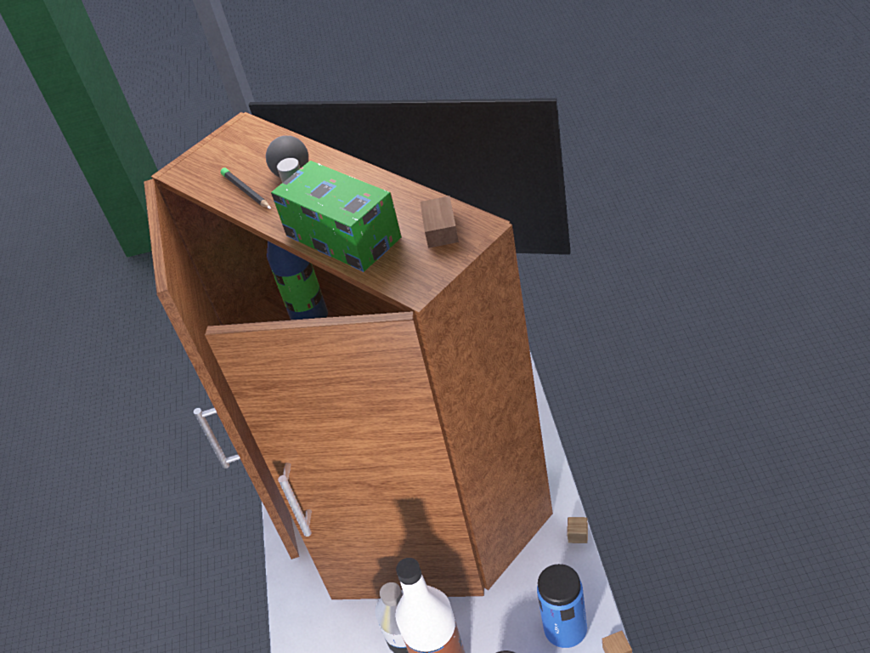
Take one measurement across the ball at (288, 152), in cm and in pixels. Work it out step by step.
True span ≈ 5.3 cm
Edge pixels: (267, 162), (304, 146)
Span in the image = √((304 - 267)² + (162 - 146)²) = 40 px
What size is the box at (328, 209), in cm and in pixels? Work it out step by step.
True span ≈ 15.7 cm
Edge pixels: (278, 186), (396, 241)
Span in the image = √((396 - 278)² + (241 - 186)²) = 130 px
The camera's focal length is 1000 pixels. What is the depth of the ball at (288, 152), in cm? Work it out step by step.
Distance = focal length × true span / span in the image = 1000 × 5.3 / 40 = 132.5 cm
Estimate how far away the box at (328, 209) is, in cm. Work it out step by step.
Distance = focal length × true span / span in the image = 1000 × 15.7 / 130 = 120.8 cm
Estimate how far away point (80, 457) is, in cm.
295.5
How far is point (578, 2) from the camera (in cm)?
429.9
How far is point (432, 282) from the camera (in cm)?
114.5
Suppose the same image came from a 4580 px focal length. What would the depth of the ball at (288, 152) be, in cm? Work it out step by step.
Distance = focal length × true span / span in the image = 4580 × 5.3 / 40 = 606.9 cm
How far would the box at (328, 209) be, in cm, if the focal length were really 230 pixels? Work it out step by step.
Distance = focal length × true span / span in the image = 230 × 15.7 / 130 = 27.8 cm
